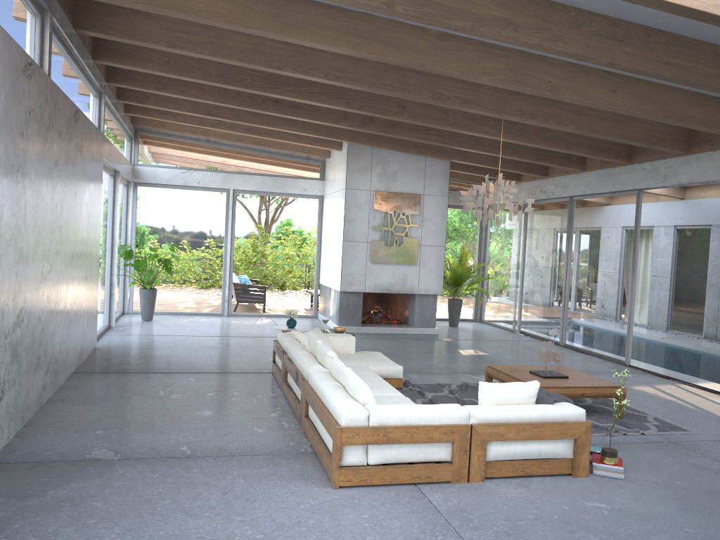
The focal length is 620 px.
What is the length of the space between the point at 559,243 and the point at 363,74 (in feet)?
19.8

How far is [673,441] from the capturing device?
18.9ft

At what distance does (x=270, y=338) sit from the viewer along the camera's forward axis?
413 inches

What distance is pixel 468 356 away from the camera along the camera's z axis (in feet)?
32.0

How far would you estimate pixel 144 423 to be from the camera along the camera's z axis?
5.44 m

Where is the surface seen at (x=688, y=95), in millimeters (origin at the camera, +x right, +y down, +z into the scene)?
(3717, -1976, 7050)

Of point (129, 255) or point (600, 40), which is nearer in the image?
point (600, 40)

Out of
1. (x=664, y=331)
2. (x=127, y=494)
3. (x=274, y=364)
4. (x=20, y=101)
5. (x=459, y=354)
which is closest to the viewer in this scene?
(x=127, y=494)

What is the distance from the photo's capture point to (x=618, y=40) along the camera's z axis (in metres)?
5.46

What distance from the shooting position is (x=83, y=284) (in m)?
7.65

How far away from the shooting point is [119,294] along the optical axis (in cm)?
1236

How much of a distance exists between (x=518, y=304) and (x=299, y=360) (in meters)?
7.87

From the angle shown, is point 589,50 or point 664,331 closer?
point 589,50

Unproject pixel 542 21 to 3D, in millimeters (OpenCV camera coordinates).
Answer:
(1541, -2099, 5266)

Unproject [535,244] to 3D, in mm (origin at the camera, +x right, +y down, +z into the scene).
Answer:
(3533, -517, 12557)

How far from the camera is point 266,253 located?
13384 mm

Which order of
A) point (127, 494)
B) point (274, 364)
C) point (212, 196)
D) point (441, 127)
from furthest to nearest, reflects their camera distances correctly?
1. point (212, 196)
2. point (441, 127)
3. point (274, 364)
4. point (127, 494)

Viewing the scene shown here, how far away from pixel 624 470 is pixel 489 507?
149 cm

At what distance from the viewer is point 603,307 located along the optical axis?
10.4 meters

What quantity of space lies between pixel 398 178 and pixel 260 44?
519 centimetres

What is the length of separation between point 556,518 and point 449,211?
10.9 meters

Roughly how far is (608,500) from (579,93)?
14.1 feet

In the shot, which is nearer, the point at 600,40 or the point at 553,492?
the point at 553,492
